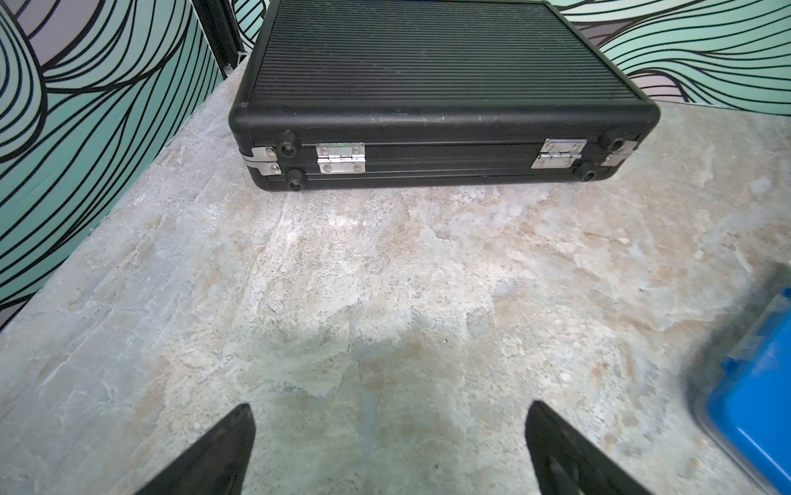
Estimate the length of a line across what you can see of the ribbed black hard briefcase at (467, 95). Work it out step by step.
Real size ~ 28.8 cm
Edge pixels: (237, 95), (645, 95)
Size in the image = 645 - 237 = 408 px
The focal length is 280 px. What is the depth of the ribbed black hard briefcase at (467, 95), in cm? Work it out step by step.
Depth = focal length * real size / size in the image = 280 * 28.8 / 408 = 19.8 cm
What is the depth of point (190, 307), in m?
0.177
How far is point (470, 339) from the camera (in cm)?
16.9
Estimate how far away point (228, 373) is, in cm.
15.6
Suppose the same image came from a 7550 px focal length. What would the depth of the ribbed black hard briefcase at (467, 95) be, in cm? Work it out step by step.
Depth = focal length * real size / size in the image = 7550 * 28.8 / 408 = 532.9 cm
